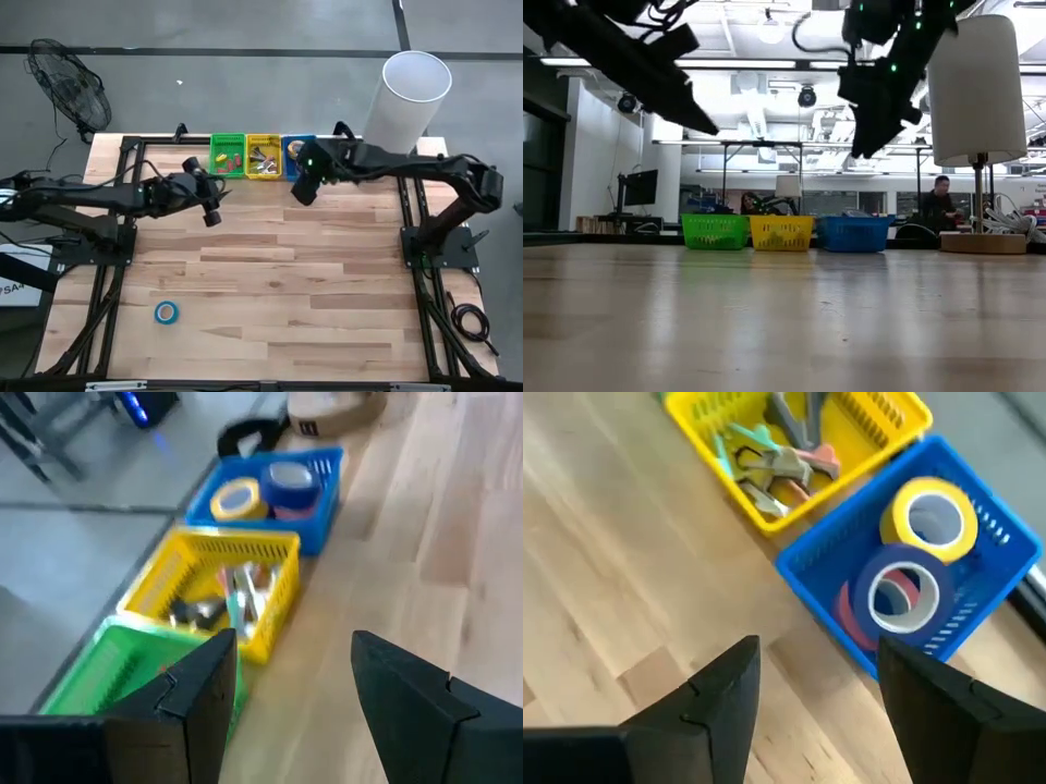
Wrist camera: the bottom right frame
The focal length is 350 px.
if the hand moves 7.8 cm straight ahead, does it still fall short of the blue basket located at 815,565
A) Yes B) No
A
